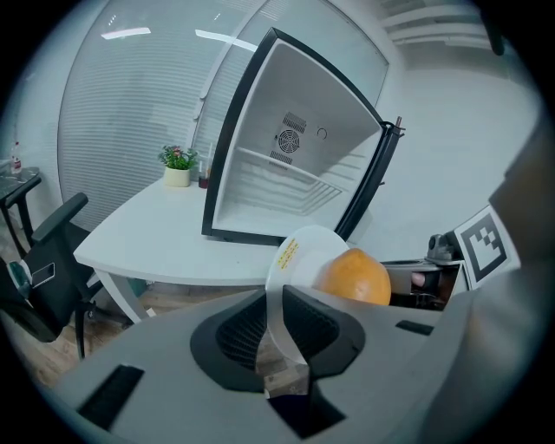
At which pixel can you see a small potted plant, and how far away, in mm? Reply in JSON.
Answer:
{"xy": [178, 165], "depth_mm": 459}

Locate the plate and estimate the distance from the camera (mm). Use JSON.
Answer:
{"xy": [303, 254], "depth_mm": 131}

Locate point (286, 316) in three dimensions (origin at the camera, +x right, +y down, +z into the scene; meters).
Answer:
(0.008, 0.086, 0.102)

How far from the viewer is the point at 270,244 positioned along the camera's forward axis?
37.2 cm

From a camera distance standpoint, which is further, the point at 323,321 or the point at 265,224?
the point at 265,224

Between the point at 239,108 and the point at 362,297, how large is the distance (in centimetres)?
30.5

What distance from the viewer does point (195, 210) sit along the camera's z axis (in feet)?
1.278

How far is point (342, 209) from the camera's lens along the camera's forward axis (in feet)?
1.311

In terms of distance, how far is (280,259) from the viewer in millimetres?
118

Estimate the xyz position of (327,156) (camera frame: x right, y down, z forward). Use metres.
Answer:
(0.198, -0.261, 0.475)

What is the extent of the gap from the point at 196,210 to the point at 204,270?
0.816 ft

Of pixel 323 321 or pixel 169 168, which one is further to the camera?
pixel 169 168

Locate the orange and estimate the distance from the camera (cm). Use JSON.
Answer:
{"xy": [354, 278], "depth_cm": 10.4}

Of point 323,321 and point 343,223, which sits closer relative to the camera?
point 323,321

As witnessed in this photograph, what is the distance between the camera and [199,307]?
66 millimetres

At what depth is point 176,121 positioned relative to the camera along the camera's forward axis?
444 mm

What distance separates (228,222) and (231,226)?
0.049 feet

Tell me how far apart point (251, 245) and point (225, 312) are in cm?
28.5

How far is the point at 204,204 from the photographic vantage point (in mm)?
443

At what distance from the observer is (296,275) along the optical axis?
4.93 inches
